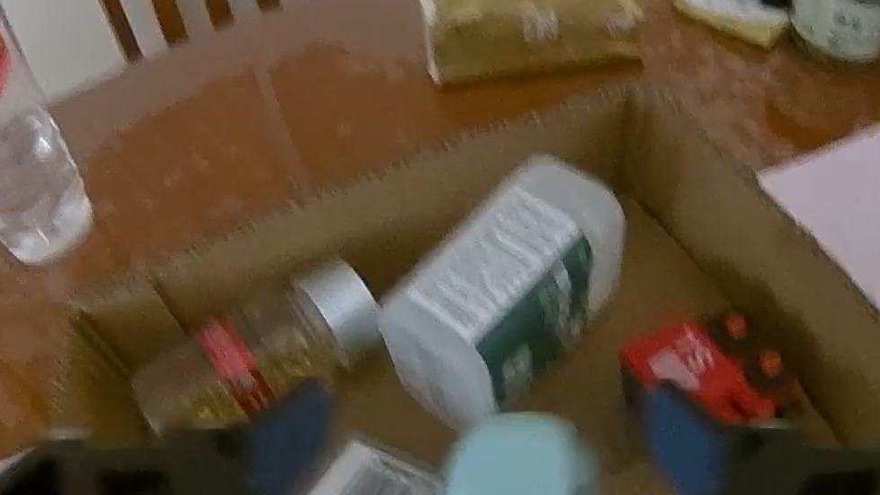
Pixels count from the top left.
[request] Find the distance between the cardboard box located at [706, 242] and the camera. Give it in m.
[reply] 0.27
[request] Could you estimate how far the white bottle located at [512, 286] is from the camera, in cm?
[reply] 20
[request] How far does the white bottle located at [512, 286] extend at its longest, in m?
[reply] 0.10
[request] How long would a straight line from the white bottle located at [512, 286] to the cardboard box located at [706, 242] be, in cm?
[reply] 11
